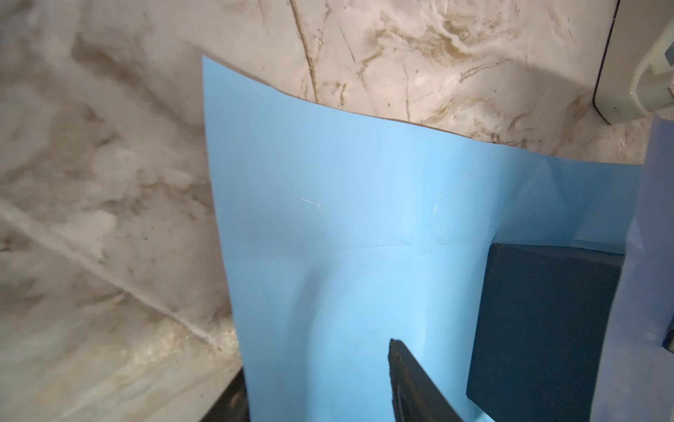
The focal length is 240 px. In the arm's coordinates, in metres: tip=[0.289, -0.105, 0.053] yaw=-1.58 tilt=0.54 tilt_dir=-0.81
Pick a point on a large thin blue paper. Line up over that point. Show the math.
Large thin blue paper: pixel (363, 208)
Where the gripper would land: (299, 311)
Offset right in the picture ≈ 0.041 m
Offset up in the picture ≈ 0.053 m
Picture right, in the arm's axes = (cos(yaw), sin(yaw)) = (cos(-1.58), sin(-1.58)) = (-0.009, -1.000)
Picture up, in the arm's axes = (-sin(yaw), cos(yaw)) = (1.000, -0.009)
Move = offset right · picture right + offset up · picture up = 0.041 · (-0.009, -1.000) + 0.053 · (1.000, -0.009) = (0.053, -0.041) m
Target = tip + move = (0.289, -0.105) + (0.053, -0.041) = (0.342, -0.146) m
Distance to move = √(0.053² + (-0.041)²) = 0.067 m
Lined up before the move (within 0.02 m)? 0.067 ≥ 0.02, so no
